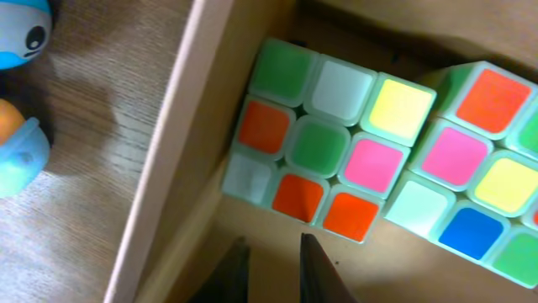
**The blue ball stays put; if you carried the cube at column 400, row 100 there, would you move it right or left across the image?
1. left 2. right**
1

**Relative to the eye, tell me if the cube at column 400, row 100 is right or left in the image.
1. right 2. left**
1

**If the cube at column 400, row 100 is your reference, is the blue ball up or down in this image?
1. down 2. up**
2

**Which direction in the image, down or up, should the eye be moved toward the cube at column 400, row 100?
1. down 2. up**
1

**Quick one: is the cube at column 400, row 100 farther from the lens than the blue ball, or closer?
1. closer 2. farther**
1

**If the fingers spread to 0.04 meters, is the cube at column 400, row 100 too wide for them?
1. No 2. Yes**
1

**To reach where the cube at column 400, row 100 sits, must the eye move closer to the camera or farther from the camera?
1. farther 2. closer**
2

